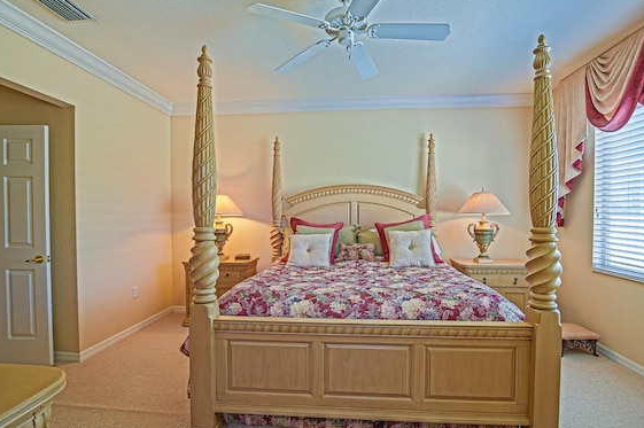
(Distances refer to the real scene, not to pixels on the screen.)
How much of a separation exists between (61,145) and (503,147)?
4.66m

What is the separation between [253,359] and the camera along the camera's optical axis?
218 centimetres

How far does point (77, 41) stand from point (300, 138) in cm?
242

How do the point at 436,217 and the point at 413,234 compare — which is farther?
the point at 436,217

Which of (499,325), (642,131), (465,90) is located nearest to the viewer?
(499,325)

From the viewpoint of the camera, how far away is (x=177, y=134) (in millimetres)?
4813

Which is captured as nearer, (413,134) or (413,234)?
(413,234)

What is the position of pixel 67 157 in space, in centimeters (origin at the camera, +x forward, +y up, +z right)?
(322, 50, -225)

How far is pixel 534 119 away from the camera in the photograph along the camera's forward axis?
6.67 ft

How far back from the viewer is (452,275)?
288 centimetres

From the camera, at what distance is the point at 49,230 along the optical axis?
318 cm

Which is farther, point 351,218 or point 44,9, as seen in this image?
point 351,218

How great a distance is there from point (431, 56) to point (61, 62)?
3168 mm

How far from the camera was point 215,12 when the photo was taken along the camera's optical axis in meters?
2.54

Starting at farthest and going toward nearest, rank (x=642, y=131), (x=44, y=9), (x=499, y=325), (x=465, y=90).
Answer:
(x=465, y=90) → (x=642, y=131) → (x=44, y=9) → (x=499, y=325)

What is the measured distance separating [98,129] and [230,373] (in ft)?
8.91

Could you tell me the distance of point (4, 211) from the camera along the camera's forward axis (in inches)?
120

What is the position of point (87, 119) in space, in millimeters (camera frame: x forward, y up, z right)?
(3358, 865, -2155)

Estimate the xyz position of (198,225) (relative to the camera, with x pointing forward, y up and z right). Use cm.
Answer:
(215, -7, -73)

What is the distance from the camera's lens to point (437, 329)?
6.76 feet

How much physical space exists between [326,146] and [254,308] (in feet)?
9.14

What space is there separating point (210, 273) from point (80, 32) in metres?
2.25

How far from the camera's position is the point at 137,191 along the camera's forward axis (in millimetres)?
4087
